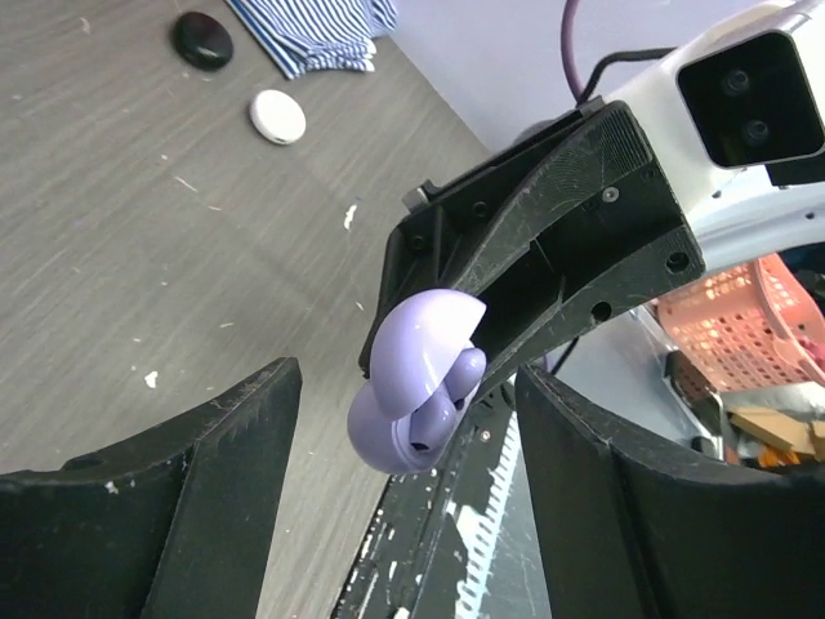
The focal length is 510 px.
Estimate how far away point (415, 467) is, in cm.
13.2
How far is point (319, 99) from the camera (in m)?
0.508
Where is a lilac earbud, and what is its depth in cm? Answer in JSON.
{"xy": [428, 368], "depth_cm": 12.1}
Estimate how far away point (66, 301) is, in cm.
30.4
